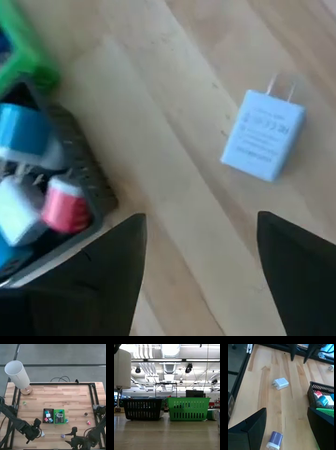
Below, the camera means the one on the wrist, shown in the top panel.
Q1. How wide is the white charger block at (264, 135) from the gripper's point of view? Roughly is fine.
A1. Looks like 0.04 meters.

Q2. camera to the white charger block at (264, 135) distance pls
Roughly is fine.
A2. About 0.17 meters.

